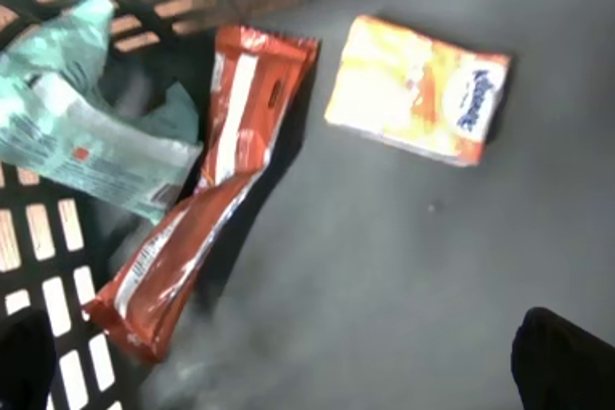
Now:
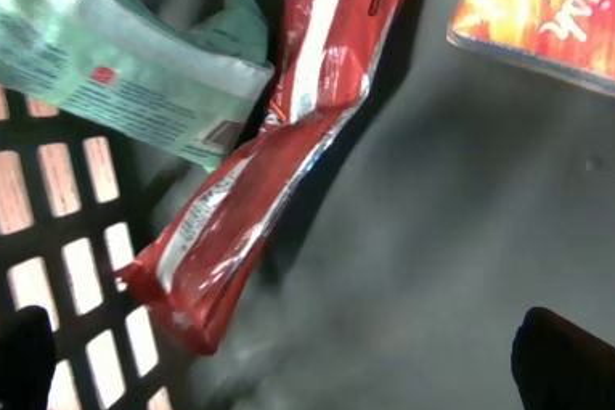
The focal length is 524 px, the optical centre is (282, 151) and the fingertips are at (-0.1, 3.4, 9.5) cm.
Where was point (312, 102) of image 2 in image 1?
[231, 169]
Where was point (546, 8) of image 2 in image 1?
[386, 102]
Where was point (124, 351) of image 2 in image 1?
[87, 368]
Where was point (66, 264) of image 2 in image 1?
[45, 296]
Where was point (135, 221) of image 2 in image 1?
[96, 266]
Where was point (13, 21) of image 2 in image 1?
[21, 120]
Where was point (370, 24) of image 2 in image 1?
[269, 114]
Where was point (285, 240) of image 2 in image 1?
[214, 278]
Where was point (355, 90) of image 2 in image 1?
[260, 160]
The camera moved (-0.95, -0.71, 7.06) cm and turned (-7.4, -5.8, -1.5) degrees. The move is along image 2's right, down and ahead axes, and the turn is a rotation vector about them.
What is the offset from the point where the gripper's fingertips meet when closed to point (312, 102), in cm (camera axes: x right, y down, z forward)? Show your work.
In image 1: (231, 169)
Lens distortion: small
With the camera's turn undone = (231, 169) rotated by (7.4, 5.8, 1.5) degrees = (285, 101)
Parallax in x = 285 - 312 = -27 px
Pixels from centre = 285 - 282 = 3 px
Depth = (focal length * move right - pixels from centre * move ahead) / parallax = (524 * (-0.95) - 3 * 7.06) / (-27) = (-497.8 - 21.18) / (-27) = -518.98 / (-27) = 19.2 cm
Right of the camera = (x - centre x) * depth / focal length = (312 - 282) * 19.2 / 524 = 1.1 cm
Down from the camera = (y - centre y) * depth / focal length = (102 - 151) * 19.2 / 524 = -1.8 cm
From the fingertips = (right, down, depth) - fingertips = (1.1, -1.8, 19.2) - (-0.1, 3.4, 9.5) = (1.2, -5.2, 9.7) cm
Is that point where the fingertips would close? no
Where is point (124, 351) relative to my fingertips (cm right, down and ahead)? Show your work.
In image 1: (87, 368)
Lens distortion: small
With the camera's turn undone = (87, 368) rotated by (7.4, 5.8, 1.5) degrees = (148, 283)
Parallax in y = 283 - 351 = -68 px
Pixels from centre = 283 - 151 = 132 px
Depth = (focal length * move down - pixels from centre * move ahead) / parallax = (524 * (-0.71) - 132 * 7.06) / (-68) = (-372.04 - 931.92) / (-68) = -1303.96 / (-68) = 19.2 cm
Right of the camera = (x - centre x) * depth / focal length = (124 - 282) * 19.2 / 524 = -5.8 cm
Down from the camera = (y - centre y) * depth / focal length = (351 - 151) * 19.2 / 524 = 7.3 cm
From the fingertips = (right, down, depth) - fingertips = (-5.8, 7.3, 19.2) - (-0.1, 3.4, 9.5) = (-5.7, 3.9, 9.7) cm
Is that point where the fingertips would close? no
